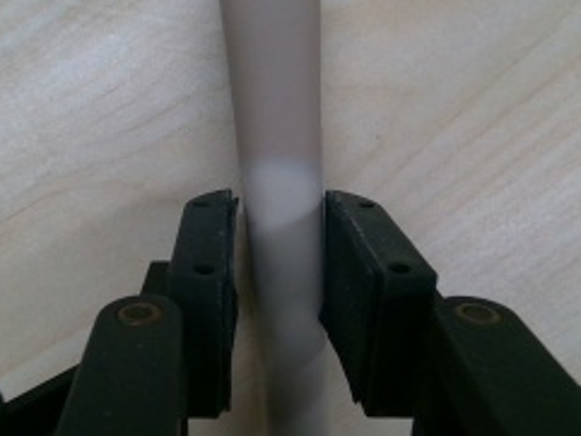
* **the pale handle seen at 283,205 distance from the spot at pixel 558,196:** 65 millimeters
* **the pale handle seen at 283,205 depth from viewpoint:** 91 millimeters
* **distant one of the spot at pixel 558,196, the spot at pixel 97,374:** the spot at pixel 558,196
